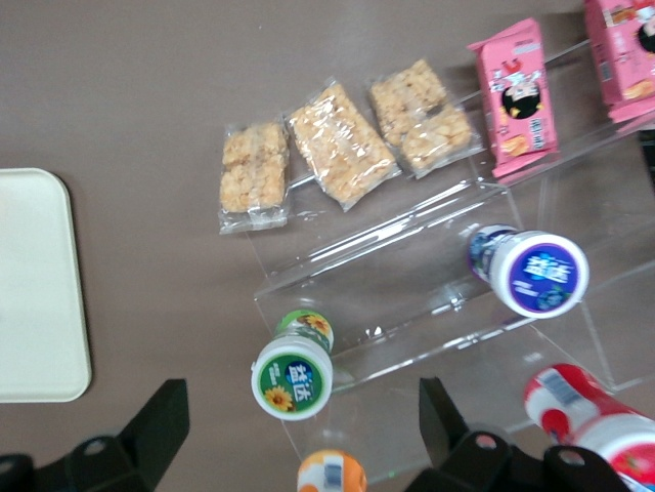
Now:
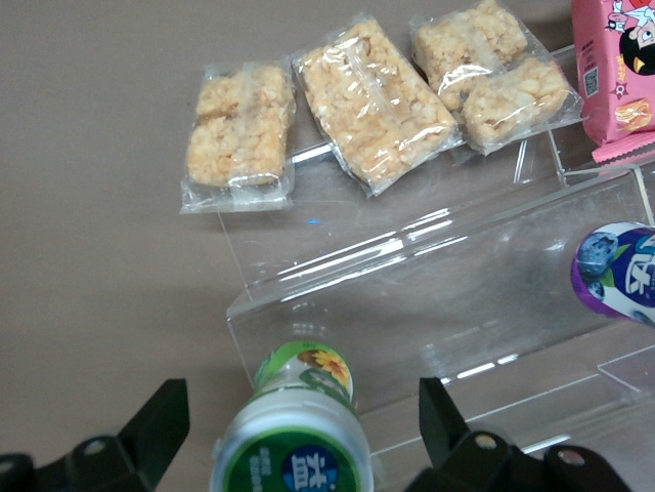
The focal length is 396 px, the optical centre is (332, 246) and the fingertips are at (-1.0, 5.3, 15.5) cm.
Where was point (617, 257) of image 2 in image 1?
[482, 250]
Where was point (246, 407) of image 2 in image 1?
[267, 345]
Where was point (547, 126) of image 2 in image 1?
[459, 156]
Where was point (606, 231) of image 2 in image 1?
[484, 231]
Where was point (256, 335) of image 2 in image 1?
[273, 307]
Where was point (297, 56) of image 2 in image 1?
[288, 114]
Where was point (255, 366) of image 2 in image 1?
[274, 326]
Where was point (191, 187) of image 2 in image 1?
[225, 216]
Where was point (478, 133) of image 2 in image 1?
[411, 165]
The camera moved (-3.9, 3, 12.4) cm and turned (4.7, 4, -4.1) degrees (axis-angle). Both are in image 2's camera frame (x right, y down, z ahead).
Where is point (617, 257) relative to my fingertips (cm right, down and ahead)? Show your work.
Same point in image 1: (482, 250)
Lens distortion: small
Without the rotation = (482, 250) rotated by (-4.7, -4, 4.1) degrees = (450, 292)
Disparity in x = 450 - 617 = -167 px
Pixels from centre = 450 - 332 = 118 px
Depth = (focal length * move right - pixels from centre * move ahead) / disparity = (396 * (-3.9) - 118 * 12.4) / (-167) = (-1544.4 - 1463.2) / (-167) = -3007.6 / (-167) = 18.0 cm
Right of the camera ≈ 13.2 cm
Down from the camera ≈ 0.5 cm
Offset = (right, down, depth) - fingertips = (13.2, 0.5, 18.0) - (-1.0, 5.3, 15.5) = (14.2, -4.8, 2.5) cm
Between the fingers? no
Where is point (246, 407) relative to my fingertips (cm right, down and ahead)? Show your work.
Same point in image 1: (267, 345)
Lens distortion: small
Without the rotation = (267, 345) rotated by (-4.7, -4, 4.1) degrees = (228, 376)
Disparity in y = 376 - 407 = -31 px
Pixels from centre = 376 - 246 = 130 px
Depth = (focal length * move down - pixels from centre * move ahead) / disparity = (396 * 3 - 130 * 12.4) / (-31) = (1188 - 1612) / (-31) = -424 / (-31) = 13.7 cm
Right of the camera = (x - centre x) * depth / focal length = (246 - 332) * 13.7 / 396 = -3.0 cm
Down from the camera = (y - centre y) * depth / focal length = (407 - 246) * 13.7 / 396 = 5.6 cm
Offset = (right, down, depth) - fingertips = (-3.0, 5.6, 13.7) - (-1.0, 5.3, 15.5) = (-2.0, 0.3, -1.8) cm
Between the fingers? yes
